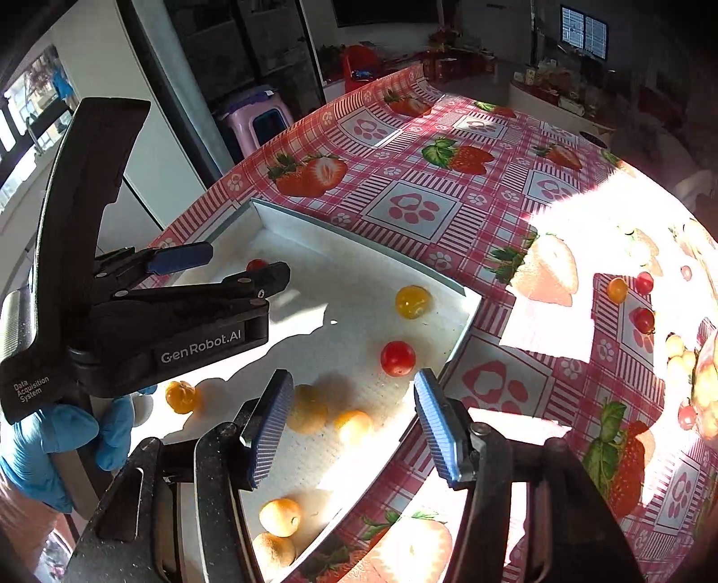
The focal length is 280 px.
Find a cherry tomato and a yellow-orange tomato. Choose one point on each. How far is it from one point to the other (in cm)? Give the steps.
Cherry tomato: pixel (397, 355), depth: about 15.5 cm
Yellow-orange tomato: pixel (412, 300), depth: about 17.3 cm
Offset in the image plane: about 3.4 cm
Depth offset = 17.3 - 15.5 = 1.8 cm
Distance = sqrt(offset in the image plane^2 + depth offset^2) = sqrt(3.4^2 + 1.8^2) = 3.8 cm
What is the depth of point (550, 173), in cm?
24.8
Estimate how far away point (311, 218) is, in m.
0.202
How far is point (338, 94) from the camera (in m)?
1.617
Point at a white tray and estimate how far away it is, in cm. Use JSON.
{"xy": [332, 320], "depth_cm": 19.1}
